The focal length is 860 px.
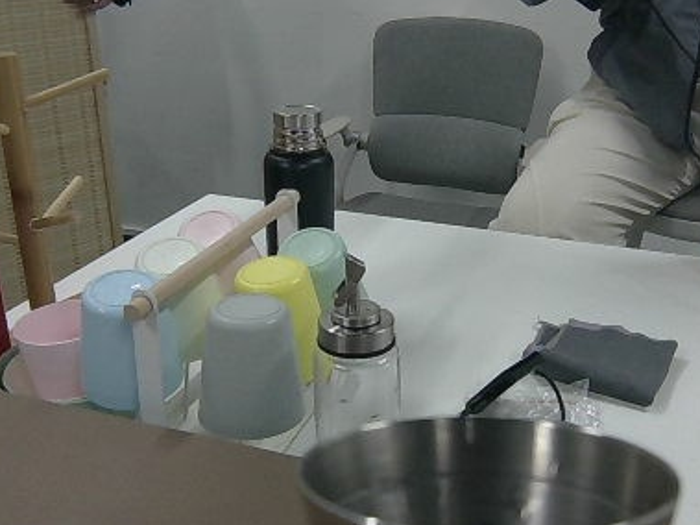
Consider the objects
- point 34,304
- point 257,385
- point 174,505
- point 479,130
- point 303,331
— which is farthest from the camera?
point 479,130

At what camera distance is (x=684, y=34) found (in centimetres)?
124.8

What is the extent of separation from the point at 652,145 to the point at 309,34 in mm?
1340

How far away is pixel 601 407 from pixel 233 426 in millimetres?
351

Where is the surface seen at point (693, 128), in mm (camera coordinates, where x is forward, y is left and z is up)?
(1301, -531, 207)

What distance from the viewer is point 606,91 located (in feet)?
4.464

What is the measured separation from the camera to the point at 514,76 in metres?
2.122

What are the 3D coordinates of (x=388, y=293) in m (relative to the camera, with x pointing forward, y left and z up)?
(0.984, -0.045, -0.035)

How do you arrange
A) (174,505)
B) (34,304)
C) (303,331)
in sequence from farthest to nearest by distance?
(34,304), (303,331), (174,505)

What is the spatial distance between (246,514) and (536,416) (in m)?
0.336

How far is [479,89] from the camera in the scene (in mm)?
2162

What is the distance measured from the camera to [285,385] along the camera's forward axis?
1.928ft

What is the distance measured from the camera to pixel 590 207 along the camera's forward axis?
1188 mm

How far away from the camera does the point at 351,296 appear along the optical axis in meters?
0.555

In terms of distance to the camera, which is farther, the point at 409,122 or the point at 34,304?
the point at 409,122

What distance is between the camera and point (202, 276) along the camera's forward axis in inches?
24.98

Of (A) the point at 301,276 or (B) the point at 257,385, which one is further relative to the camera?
(A) the point at 301,276

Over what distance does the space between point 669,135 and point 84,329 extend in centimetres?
98.3

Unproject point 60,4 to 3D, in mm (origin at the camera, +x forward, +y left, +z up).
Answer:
(1691, 559, 499)

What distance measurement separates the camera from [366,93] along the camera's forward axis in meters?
2.421

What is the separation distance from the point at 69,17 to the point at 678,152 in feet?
3.842

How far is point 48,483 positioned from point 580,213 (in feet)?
2.812

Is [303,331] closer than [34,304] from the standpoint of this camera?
Yes
